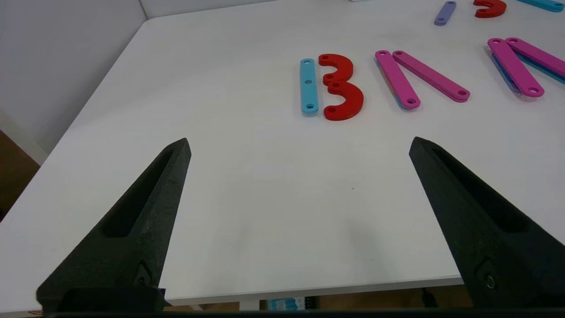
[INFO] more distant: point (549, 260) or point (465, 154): point (465, 154)
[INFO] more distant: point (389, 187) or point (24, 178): point (24, 178)
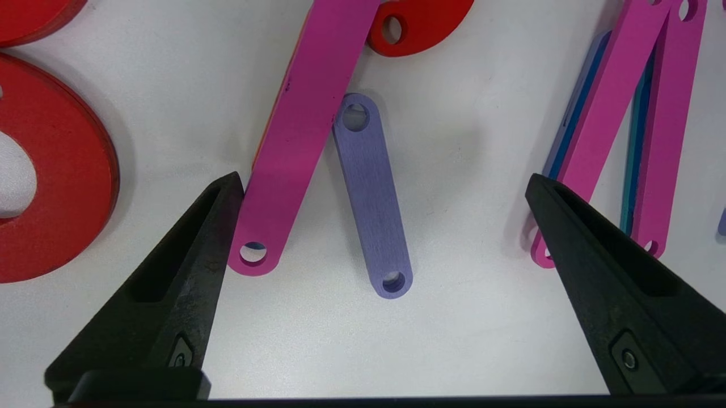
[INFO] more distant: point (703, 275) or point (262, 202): point (703, 275)
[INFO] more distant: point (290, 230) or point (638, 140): point (638, 140)
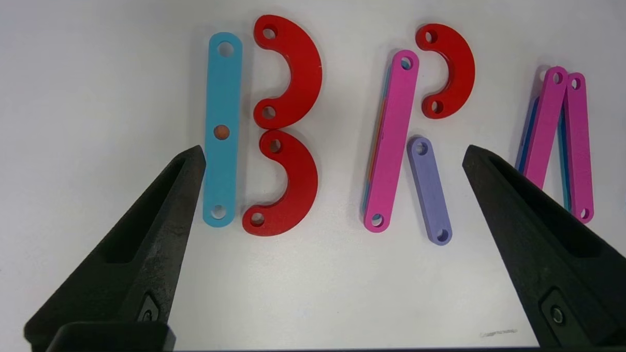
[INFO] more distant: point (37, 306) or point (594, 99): point (594, 99)
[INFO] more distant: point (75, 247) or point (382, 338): point (382, 338)
